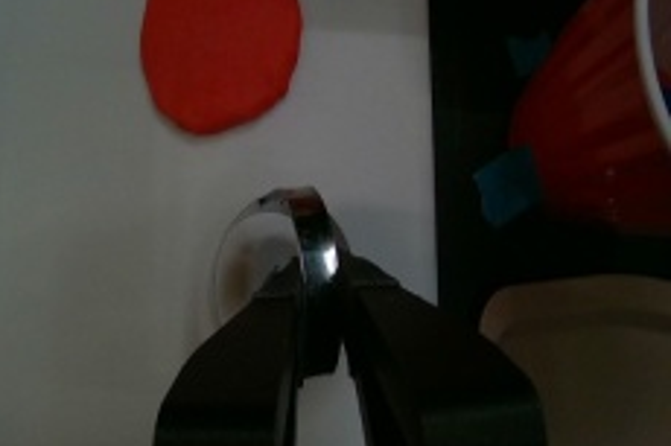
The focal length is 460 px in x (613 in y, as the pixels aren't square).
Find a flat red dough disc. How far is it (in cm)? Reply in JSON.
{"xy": [220, 30], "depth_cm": 22.6}
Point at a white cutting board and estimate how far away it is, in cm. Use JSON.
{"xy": [42, 290], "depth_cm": 21.9}
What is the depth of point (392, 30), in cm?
24.2
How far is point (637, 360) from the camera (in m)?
0.231
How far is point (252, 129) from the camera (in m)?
0.232
